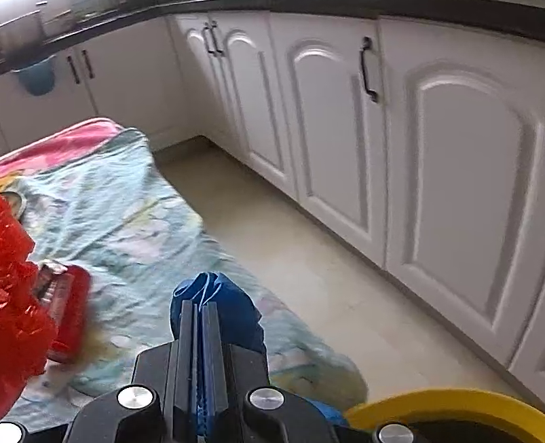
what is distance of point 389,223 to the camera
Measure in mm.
920mm
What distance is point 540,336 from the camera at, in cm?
60.2cm
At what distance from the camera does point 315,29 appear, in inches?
33.0in
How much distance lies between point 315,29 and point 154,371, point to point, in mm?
882mm
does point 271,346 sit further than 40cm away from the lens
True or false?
False
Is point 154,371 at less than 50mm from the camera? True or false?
False
